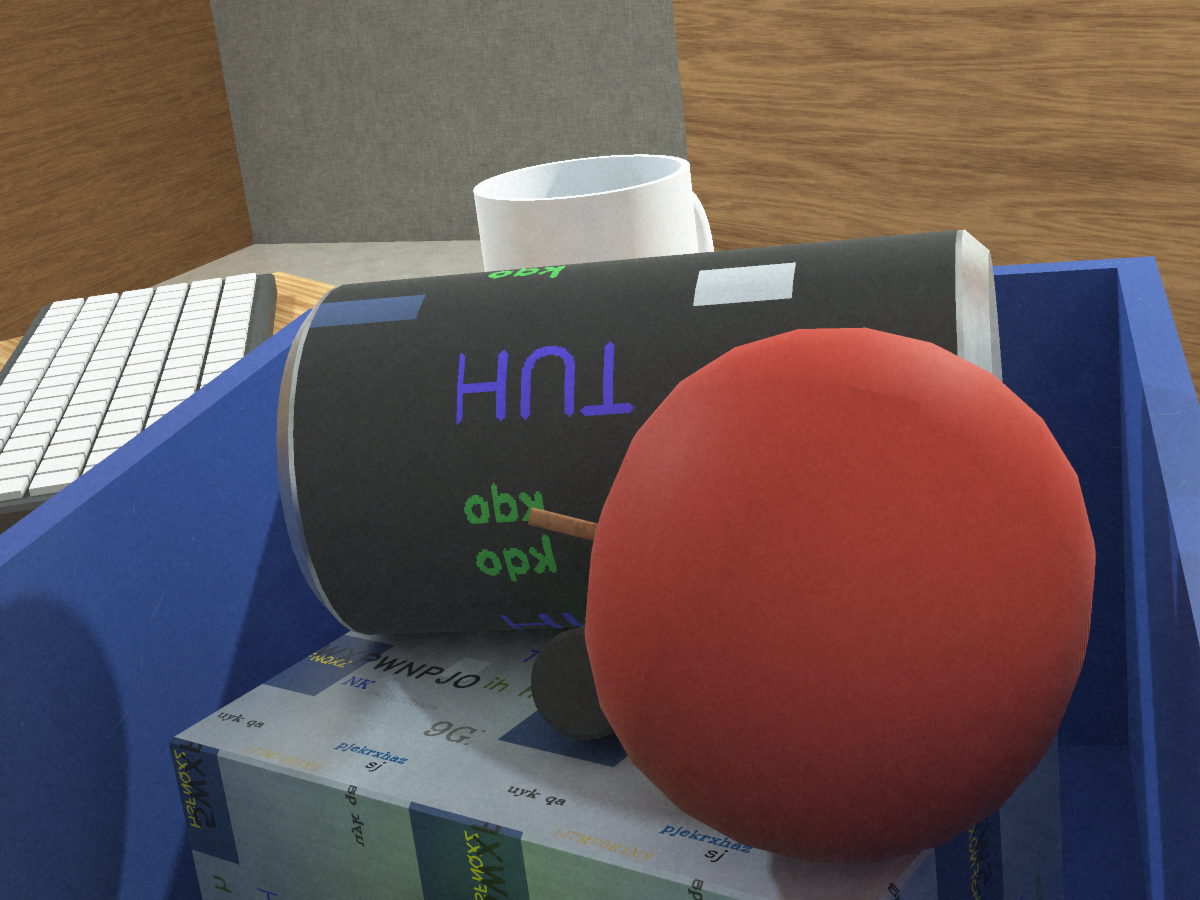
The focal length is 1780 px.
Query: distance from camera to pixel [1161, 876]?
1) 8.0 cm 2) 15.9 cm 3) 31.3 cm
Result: 3
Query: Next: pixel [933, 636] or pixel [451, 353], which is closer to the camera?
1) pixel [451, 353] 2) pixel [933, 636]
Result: 2
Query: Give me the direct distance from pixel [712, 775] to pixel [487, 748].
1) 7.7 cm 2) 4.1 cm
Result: 1
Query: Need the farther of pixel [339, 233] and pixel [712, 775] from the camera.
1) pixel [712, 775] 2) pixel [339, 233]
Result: 2
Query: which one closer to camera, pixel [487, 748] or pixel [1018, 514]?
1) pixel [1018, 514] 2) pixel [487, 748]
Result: 1
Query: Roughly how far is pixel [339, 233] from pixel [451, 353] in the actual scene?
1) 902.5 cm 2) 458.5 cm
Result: 2
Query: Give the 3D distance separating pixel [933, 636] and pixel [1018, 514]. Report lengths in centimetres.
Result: 1.9 cm.
